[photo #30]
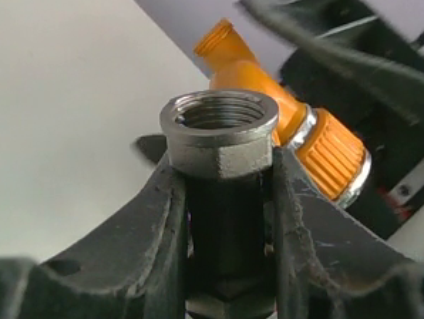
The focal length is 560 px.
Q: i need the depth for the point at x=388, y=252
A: Around 82 mm
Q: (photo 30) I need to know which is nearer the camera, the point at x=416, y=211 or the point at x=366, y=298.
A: The point at x=366, y=298
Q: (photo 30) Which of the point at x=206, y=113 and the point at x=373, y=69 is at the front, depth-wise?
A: The point at x=206, y=113
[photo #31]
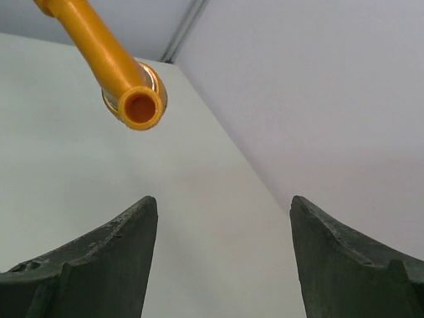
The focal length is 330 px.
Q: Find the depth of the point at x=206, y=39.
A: Around 932 mm
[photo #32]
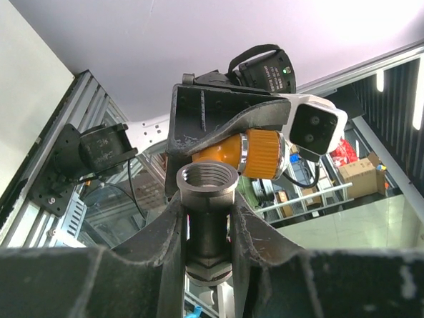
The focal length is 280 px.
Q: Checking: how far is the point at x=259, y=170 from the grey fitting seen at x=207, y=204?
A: Around 99 mm
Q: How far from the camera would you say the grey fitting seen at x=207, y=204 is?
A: Around 111 mm
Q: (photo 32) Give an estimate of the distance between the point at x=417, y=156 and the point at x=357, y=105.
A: Around 3707 mm
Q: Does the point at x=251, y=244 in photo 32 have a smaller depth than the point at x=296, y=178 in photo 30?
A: Yep
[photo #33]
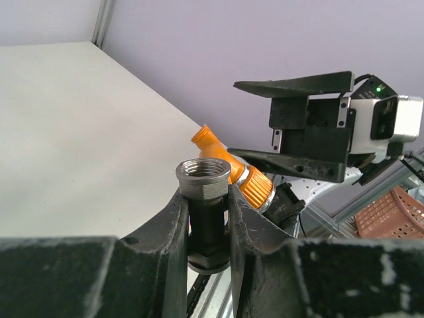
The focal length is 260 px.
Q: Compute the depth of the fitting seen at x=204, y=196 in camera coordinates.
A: Around 118 mm
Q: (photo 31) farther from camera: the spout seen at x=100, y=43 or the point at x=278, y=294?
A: The point at x=278, y=294
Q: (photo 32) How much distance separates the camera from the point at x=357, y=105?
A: Around 869 mm
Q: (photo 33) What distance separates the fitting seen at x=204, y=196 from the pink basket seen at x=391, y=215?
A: Around 849 mm
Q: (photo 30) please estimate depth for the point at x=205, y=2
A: Around 818 mm
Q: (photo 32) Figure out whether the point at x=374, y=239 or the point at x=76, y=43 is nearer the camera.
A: The point at x=76, y=43
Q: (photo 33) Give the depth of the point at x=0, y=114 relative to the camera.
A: Around 493 mm
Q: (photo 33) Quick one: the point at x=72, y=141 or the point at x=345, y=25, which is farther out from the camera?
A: The point at x=345, y=25
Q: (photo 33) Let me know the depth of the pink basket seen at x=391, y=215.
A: Around 761 mm
